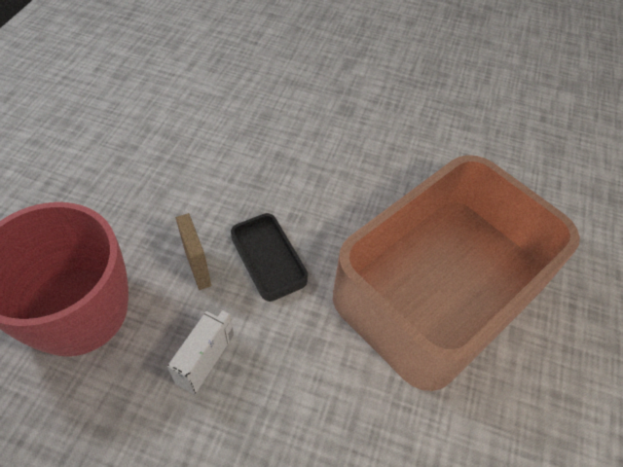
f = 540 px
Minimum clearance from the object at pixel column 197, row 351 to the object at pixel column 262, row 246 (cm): 4.0
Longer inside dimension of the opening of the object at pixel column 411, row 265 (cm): 16.1
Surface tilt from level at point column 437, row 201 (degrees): 89
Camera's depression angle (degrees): 55
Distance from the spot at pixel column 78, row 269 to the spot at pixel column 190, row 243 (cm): 11.0
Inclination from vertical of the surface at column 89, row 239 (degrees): 7
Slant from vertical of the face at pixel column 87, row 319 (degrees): 3
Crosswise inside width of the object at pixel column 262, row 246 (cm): 3.7
